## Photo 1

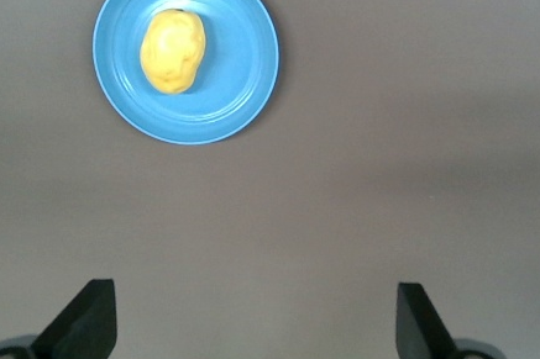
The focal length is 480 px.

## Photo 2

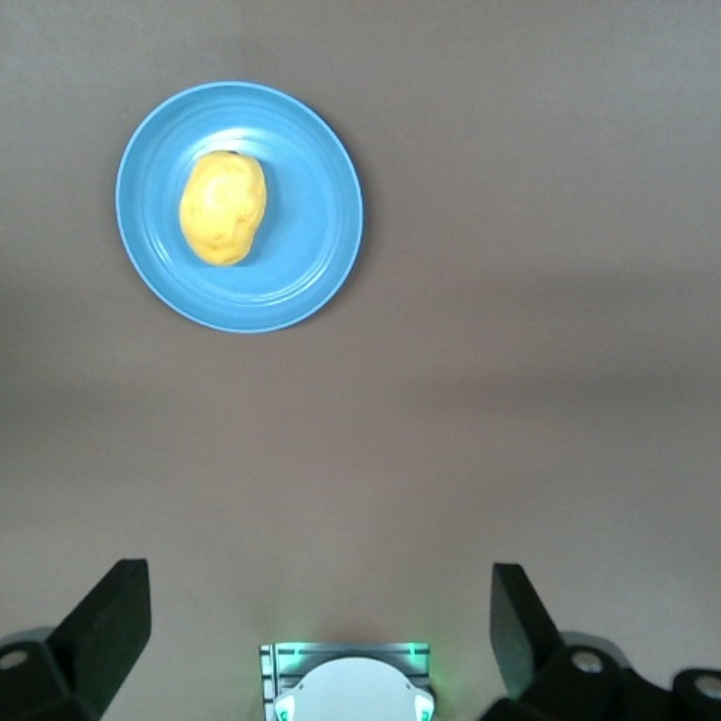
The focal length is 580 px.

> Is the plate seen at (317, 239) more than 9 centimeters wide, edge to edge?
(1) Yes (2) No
(1) Yes
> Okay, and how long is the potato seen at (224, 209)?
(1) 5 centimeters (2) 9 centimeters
(2) 9 centimeters
